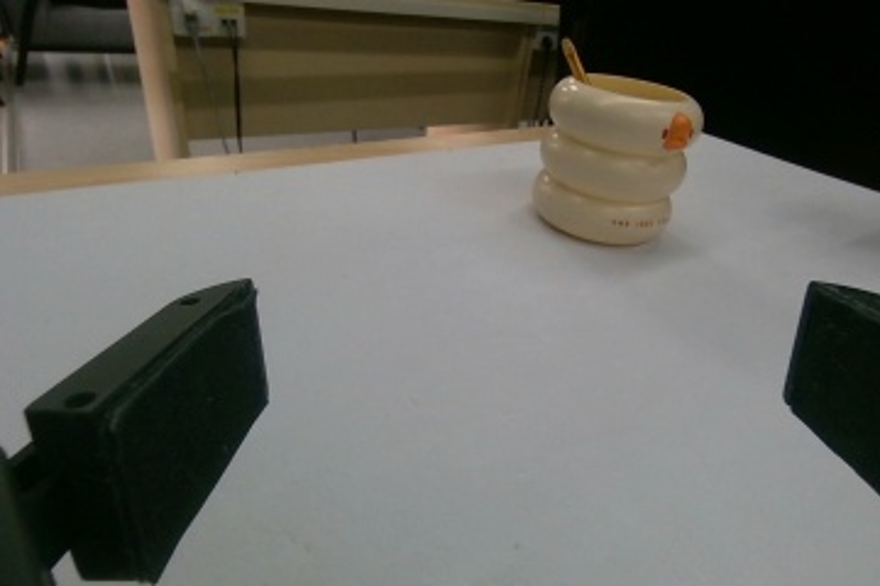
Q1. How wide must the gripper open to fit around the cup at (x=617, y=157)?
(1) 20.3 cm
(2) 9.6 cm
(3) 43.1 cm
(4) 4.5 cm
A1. 2

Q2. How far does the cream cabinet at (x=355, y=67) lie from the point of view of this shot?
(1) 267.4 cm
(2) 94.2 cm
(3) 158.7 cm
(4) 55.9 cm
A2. 3

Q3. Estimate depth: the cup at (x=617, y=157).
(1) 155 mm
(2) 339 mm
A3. 2

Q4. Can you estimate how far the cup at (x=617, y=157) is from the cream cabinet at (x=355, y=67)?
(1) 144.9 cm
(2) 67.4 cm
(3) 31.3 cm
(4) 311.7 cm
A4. 1

